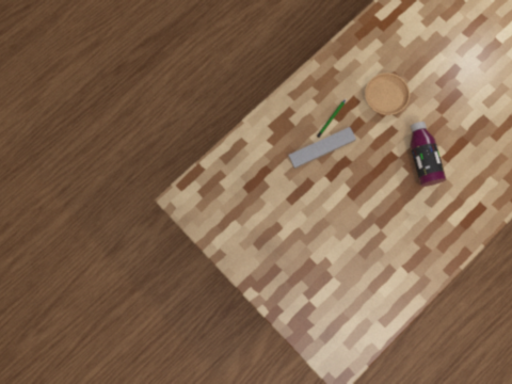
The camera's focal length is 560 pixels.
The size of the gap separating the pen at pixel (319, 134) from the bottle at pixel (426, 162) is 14 centimetres.
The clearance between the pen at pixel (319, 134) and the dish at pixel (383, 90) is 4 centimetres.
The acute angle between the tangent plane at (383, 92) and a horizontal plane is 0°.
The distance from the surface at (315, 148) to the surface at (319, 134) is 3 centimetres.
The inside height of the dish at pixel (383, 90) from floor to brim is 1 centimetre.
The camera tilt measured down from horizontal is 77°.
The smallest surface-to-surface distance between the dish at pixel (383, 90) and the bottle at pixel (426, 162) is 4 centimetres.
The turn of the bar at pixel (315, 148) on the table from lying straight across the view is 25°.
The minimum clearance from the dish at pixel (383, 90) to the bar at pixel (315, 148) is 6 centimetres.
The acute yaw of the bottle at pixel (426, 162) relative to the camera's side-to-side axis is 79°.
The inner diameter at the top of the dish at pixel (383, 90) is 8 centimetres.
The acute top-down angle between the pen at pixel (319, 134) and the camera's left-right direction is 54°.
